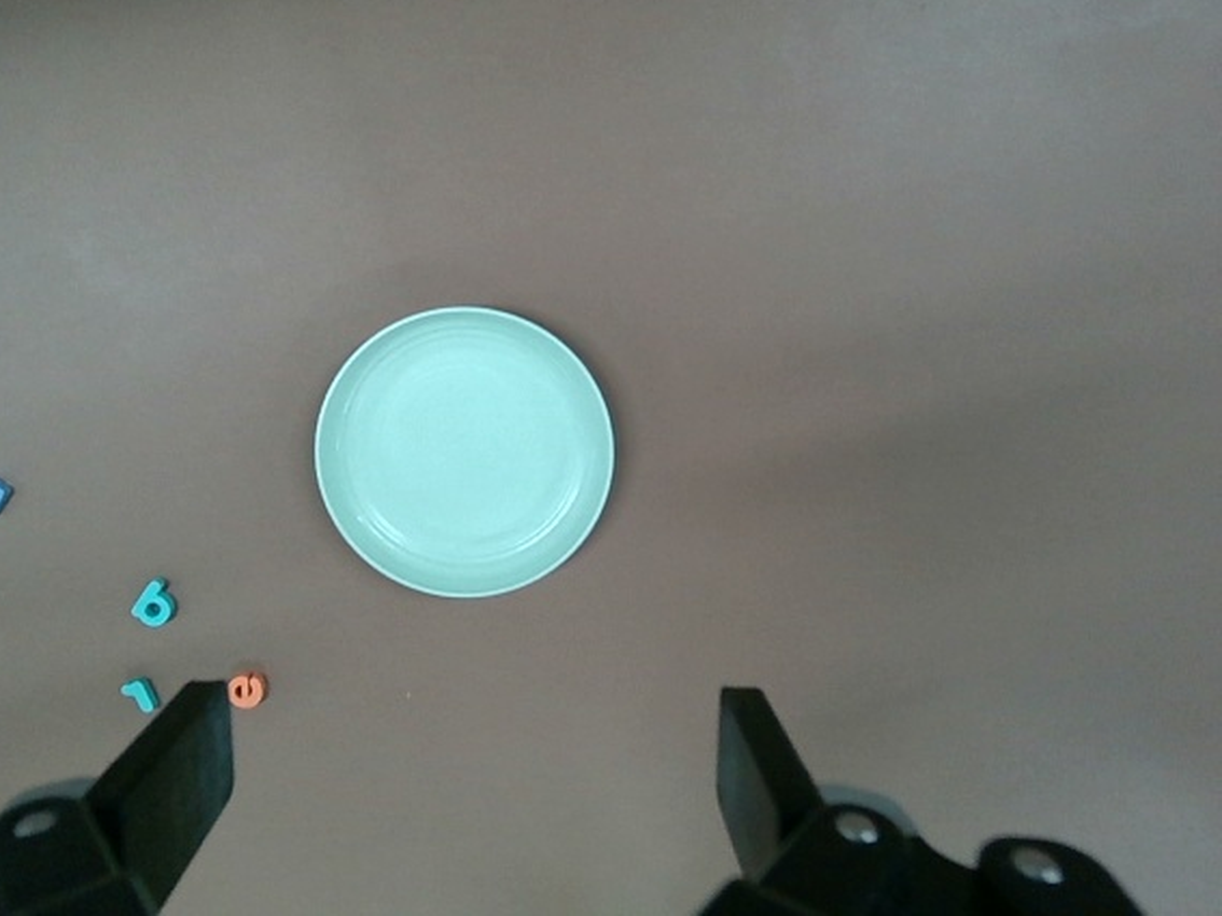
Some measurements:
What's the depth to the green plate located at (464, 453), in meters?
That's 0.574 meters.
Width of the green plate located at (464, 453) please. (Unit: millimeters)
201 millimeters, roughly.
